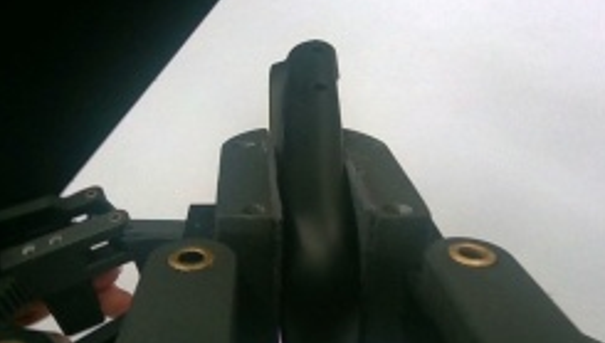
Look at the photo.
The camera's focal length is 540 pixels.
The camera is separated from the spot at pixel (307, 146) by 99 mm.
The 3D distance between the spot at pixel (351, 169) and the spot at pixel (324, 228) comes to 15 mm.
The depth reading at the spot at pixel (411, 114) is 333 mm.
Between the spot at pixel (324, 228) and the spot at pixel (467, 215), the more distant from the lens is the spot at pixel (467, 215).
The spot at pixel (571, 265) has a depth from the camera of 242 mm.
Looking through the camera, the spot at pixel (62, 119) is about 887 mm away.
